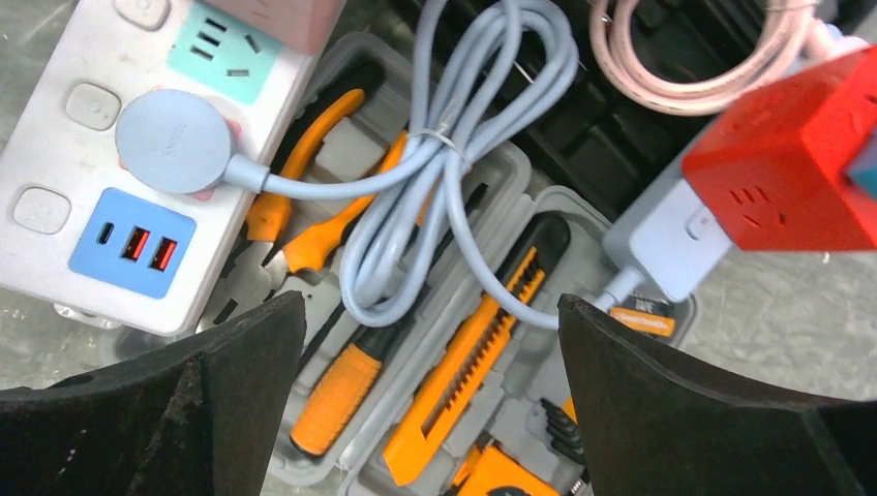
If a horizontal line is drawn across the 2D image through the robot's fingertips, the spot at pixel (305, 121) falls above it.
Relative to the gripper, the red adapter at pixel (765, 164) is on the right.
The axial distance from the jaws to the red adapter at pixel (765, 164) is 6 centimetres.
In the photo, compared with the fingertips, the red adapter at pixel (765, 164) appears higher.
